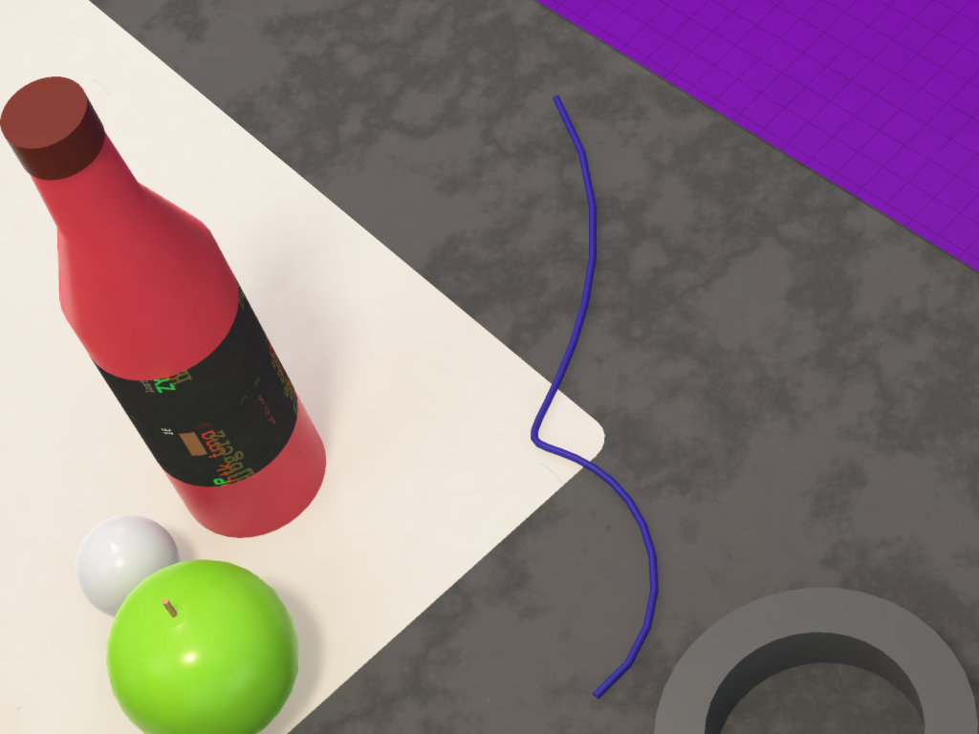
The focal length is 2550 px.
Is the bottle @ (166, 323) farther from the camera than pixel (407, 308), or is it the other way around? pixel (407, 308)
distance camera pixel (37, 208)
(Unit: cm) 112.3
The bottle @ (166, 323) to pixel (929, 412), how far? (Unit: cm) 29.1
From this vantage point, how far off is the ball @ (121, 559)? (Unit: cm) 96.3
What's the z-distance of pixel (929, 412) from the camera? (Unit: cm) 96.4
